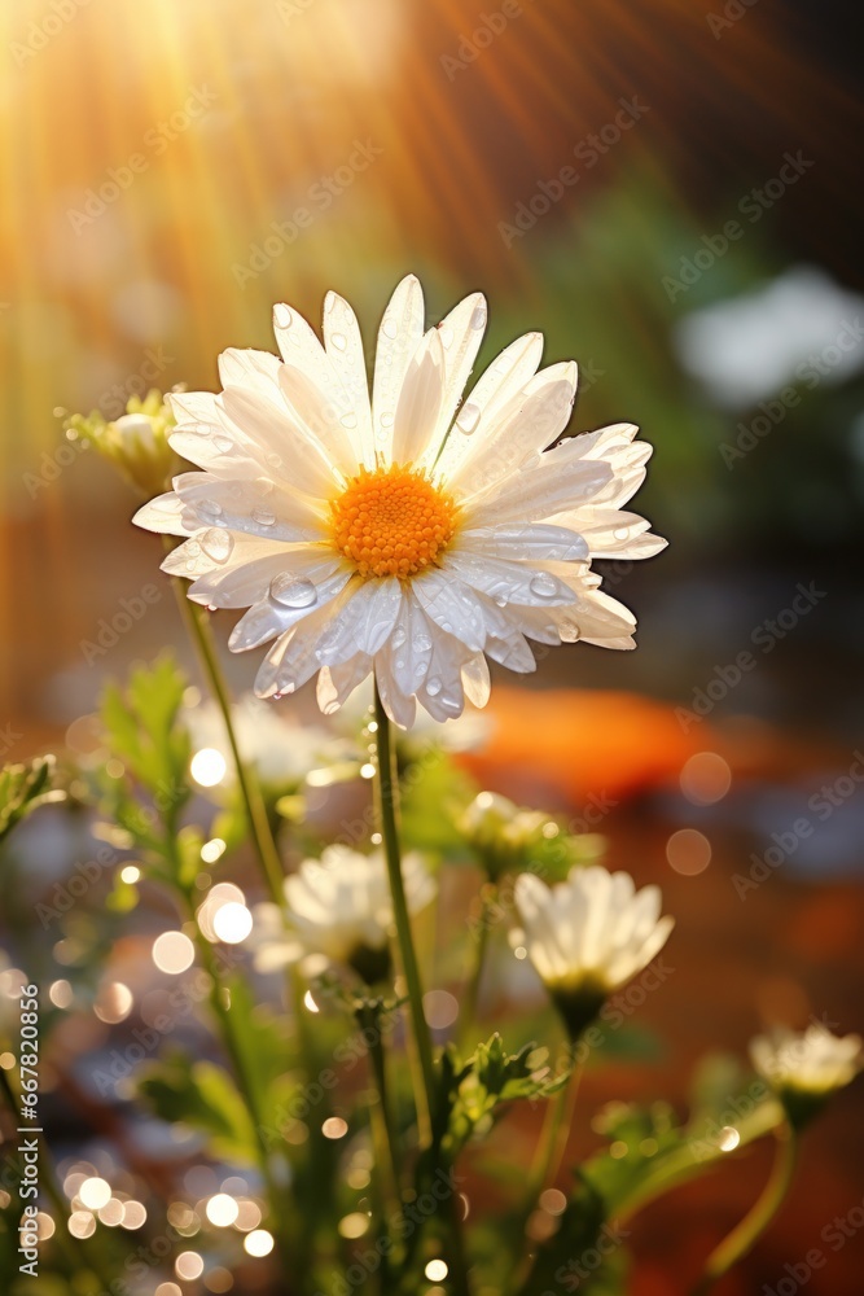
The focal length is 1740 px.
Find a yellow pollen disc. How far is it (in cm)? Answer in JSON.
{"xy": [393, 521], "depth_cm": 17.9}
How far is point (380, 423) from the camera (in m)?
0.184
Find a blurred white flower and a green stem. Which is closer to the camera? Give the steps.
Blurred white flower: at (340, 911), depth: about 20.6 cm
Green stem: at (402, 919), depth: about 17.3 cm
Comparison: 17.3 < 20.6
Closer: green stem
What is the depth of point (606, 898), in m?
0.201
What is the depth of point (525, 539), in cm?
16.9
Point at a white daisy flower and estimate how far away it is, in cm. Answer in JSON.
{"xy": [399, 506], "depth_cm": 18.0}
